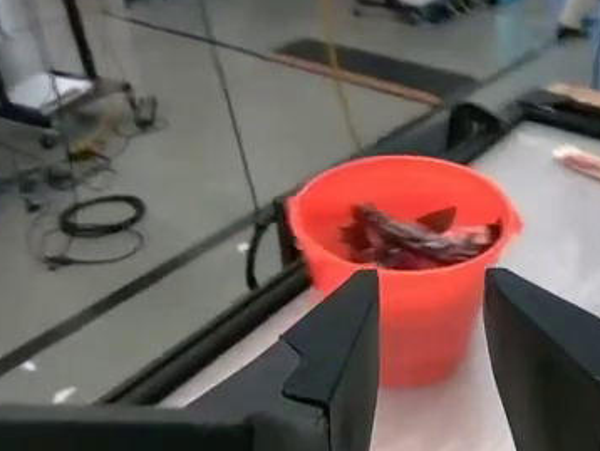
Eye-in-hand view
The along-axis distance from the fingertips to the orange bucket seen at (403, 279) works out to 19.4 centimetres.
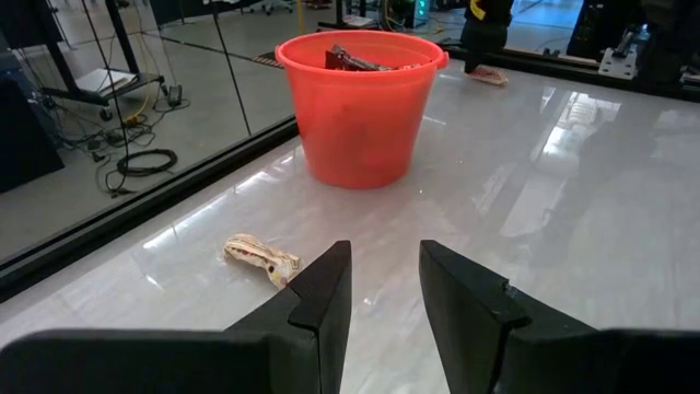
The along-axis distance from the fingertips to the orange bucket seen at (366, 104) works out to 21.1 centimetres.
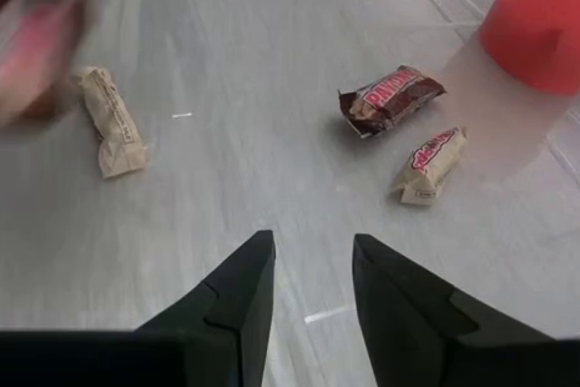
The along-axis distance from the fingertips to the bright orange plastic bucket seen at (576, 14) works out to 22.0 centimetres.
